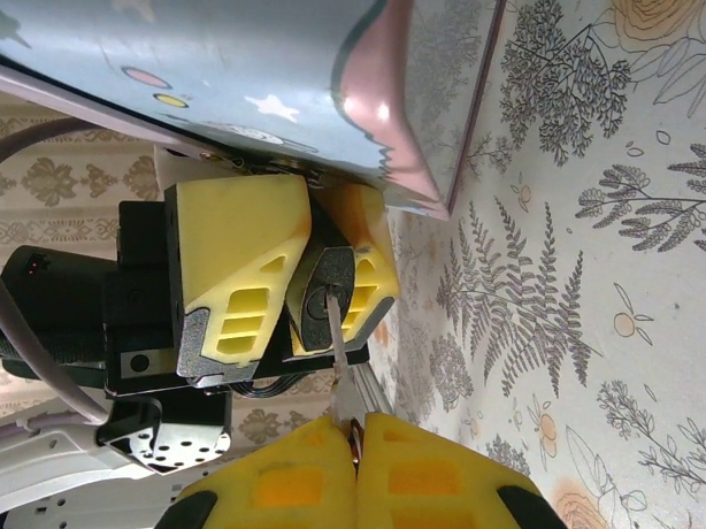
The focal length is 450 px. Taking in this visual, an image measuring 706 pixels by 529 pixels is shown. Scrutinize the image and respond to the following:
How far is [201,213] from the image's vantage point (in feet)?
0.35

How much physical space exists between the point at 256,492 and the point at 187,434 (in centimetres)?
20.9

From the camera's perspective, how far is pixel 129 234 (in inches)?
6.26

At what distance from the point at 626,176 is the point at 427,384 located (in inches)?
9.53

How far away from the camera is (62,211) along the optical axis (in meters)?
0.65

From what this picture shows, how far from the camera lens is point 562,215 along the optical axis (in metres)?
0.17

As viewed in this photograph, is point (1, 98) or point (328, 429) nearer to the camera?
point (328, 429)

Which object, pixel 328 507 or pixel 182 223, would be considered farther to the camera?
pixel 182 223

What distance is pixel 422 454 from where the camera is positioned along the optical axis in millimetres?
73

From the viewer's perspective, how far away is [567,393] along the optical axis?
0.574 ft

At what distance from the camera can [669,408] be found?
12.8cm

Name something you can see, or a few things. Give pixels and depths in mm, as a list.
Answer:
- key [342, 363]: 96 mm
- padlock [317, 305]: 113 mm

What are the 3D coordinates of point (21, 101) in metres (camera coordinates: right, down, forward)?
(-0.454, -0.223, 0.606)

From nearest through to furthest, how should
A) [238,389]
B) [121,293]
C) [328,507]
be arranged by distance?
[328,507]
[121,293]
[238,389]

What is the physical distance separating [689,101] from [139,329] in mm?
180

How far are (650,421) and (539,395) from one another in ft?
0.20

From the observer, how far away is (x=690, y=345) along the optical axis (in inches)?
4.74

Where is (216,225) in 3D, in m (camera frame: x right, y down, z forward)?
(-0.032, -0.009, 0.106)
